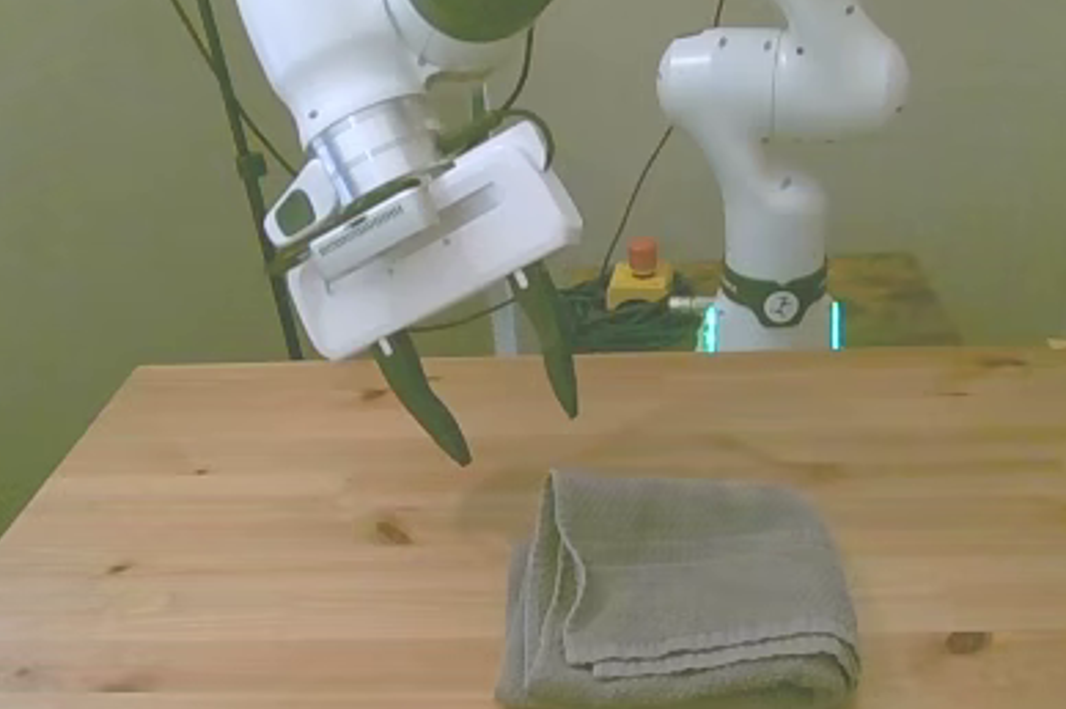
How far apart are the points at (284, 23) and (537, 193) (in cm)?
18.0
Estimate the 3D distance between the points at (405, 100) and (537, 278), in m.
0.135
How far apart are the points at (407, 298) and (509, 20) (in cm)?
18.3
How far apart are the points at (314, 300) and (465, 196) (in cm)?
12.9
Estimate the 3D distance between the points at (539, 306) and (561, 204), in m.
0.065
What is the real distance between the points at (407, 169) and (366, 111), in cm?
4.1
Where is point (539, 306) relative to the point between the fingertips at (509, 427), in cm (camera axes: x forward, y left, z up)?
-3.4, -2.3, 7.7
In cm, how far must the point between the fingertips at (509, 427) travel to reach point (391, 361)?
9.0
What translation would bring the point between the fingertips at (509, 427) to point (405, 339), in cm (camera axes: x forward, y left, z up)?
0.1, 7.0, 5.9
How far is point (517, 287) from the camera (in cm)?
68.5
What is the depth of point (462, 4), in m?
0.613
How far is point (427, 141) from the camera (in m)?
0.672
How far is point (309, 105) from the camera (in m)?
0.661
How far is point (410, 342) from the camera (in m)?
0.730
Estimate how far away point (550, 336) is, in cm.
69.8
